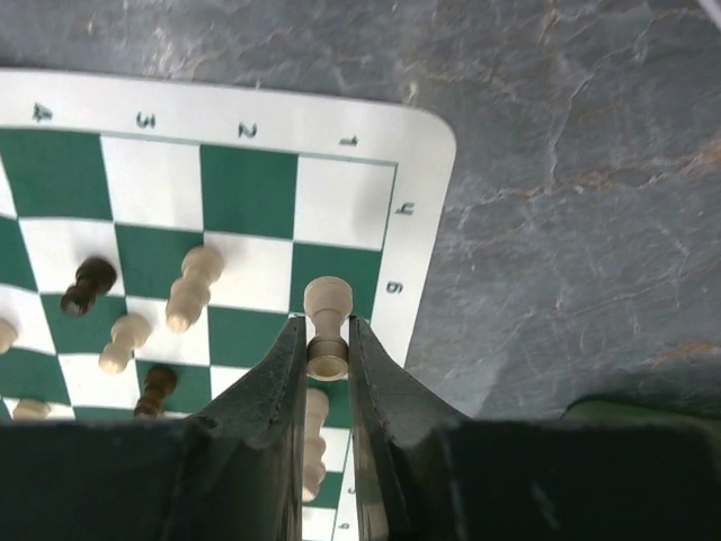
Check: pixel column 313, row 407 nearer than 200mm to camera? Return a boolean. false
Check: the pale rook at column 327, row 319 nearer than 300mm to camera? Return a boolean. true
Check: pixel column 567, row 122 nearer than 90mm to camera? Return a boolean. false
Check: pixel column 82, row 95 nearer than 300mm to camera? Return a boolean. true
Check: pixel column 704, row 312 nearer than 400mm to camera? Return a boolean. true
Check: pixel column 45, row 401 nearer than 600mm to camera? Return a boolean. true
